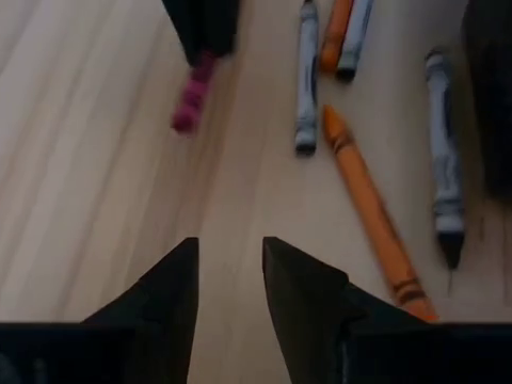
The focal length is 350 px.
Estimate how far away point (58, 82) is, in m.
0.192
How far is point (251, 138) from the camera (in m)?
0.154
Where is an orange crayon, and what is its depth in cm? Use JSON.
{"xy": [372, 209], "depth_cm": 12.8}
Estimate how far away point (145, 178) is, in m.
0.157
